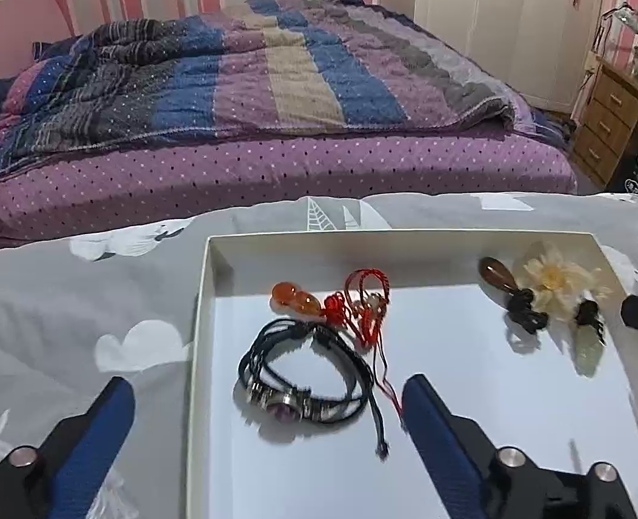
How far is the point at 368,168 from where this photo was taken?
0.87 m

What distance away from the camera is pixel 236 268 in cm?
24.9

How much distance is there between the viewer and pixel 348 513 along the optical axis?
0.523ft

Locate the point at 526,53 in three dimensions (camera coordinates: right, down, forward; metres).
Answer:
(1.492, -1.426, 2.017)

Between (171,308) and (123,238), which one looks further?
(123,238)

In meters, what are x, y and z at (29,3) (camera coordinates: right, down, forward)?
(-1.660, -1.632, 1.351)

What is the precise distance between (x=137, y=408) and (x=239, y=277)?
11.0 centimetres

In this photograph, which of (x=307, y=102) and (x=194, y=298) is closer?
(x=194, y=298)

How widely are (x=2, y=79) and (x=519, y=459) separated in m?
1.70

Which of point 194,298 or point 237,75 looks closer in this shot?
point 194,298

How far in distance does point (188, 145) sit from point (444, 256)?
0.76 meters

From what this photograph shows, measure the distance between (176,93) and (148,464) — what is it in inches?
40.12

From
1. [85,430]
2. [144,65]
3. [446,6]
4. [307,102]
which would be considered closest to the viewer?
[85,430]

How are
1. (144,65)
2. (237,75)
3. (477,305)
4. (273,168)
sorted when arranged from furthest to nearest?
(144,65) → (237,75) → (273,168) → (477,305)

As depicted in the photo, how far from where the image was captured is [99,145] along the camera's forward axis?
0.82m

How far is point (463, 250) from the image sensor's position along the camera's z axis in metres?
0.26

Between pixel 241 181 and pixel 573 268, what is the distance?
0.72m

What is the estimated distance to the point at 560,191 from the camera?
98.9 centimetres

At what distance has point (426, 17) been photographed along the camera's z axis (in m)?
1.82

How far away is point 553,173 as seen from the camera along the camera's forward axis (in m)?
0.96

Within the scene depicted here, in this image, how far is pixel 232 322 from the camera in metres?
0.23

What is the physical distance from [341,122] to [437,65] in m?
0.61

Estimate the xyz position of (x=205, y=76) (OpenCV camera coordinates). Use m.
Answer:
(-0.339, -0.585, 1.042)
